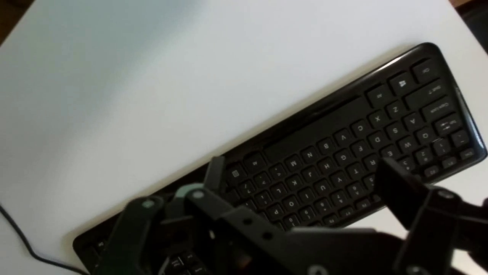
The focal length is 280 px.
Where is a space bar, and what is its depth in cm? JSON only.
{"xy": [336, 120], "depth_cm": 27.9}
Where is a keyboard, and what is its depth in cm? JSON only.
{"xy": [395, 115], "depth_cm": 27.5}
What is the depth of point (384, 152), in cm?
28.3
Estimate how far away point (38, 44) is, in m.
0.278
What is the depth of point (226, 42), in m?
0.275
